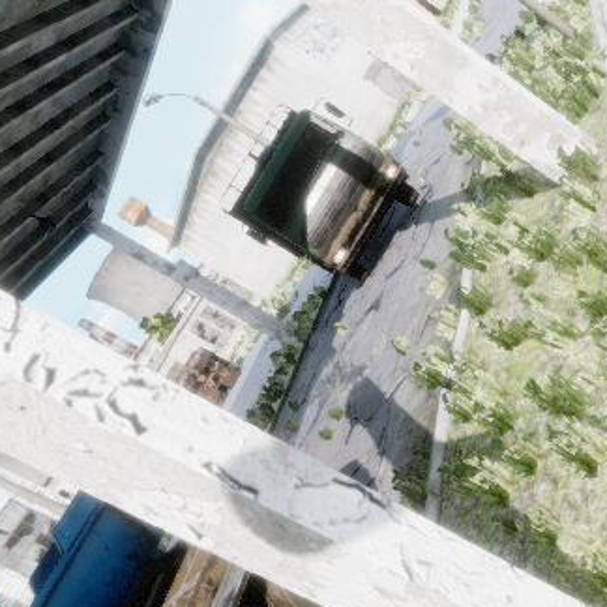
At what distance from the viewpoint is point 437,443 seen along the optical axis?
6360 millimetres

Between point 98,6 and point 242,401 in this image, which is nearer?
point 98,6

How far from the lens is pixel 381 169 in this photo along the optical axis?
14.1m

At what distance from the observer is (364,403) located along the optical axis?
982 centimetres

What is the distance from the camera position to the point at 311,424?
41.7 ft

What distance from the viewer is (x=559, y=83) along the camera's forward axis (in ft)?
31.3

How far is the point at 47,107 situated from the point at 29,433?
538 inches

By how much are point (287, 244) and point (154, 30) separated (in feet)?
20.3

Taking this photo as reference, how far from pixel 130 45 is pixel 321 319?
9.30 meters

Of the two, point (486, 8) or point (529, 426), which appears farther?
point (486, 8)

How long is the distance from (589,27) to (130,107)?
1182 cm

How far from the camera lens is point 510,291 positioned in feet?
23.2

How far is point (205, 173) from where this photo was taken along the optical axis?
38.0 m

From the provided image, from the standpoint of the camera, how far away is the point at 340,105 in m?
32.5

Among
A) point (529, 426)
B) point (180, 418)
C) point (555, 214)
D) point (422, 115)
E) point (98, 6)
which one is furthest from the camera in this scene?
point (422, 115)

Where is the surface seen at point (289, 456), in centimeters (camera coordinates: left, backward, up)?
(5, -255, -65)

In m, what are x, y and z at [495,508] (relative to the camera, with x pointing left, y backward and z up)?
(-1.58, -4.69, -1.67)

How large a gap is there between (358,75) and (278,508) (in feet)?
113

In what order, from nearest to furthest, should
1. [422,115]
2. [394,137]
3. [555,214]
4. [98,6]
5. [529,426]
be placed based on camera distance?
[529,426]
[555,214]
[98,6]
[422,115]
[394,137]

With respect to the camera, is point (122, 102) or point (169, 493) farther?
point (122, 102)

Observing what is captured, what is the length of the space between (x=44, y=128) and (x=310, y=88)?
20433 millimetres

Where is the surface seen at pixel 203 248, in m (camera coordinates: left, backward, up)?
(6.59, -42.10, 3.74)

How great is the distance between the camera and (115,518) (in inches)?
406
